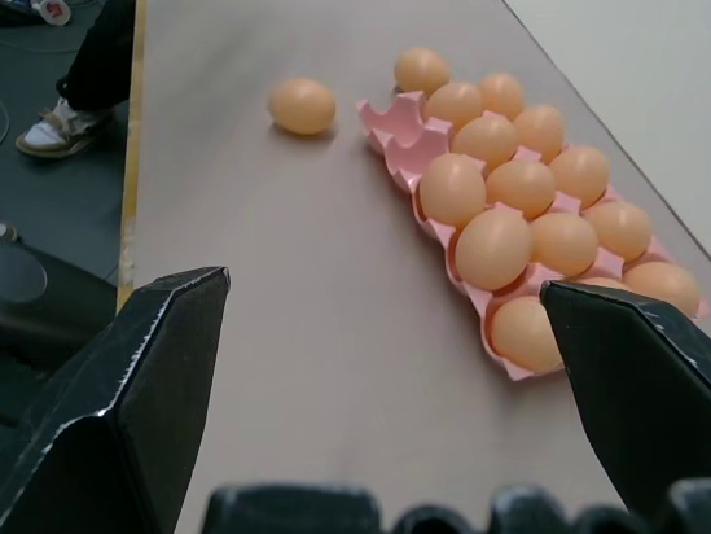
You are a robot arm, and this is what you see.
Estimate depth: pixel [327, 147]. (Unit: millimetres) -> 374
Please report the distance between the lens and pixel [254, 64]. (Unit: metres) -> 0.432
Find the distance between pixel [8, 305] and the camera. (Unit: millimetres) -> 421
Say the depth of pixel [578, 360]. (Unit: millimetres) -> 91
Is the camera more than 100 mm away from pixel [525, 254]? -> Yep.
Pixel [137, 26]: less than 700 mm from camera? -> Yep.
